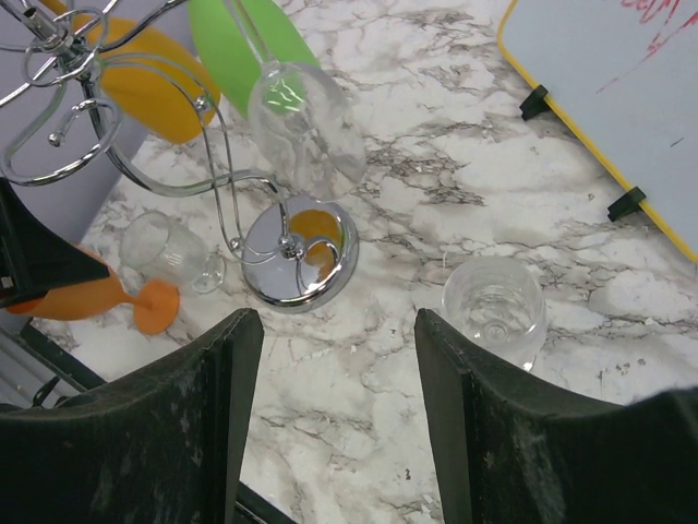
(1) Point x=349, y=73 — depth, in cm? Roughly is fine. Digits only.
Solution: 60
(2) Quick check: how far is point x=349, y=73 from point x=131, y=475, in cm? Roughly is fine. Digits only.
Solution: 61
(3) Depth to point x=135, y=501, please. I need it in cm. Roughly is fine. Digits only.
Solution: 7
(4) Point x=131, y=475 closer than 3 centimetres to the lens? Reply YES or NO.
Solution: NO.
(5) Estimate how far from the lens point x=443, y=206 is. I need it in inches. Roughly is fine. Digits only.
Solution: 19
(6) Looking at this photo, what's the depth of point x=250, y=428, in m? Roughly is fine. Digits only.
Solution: 0.46
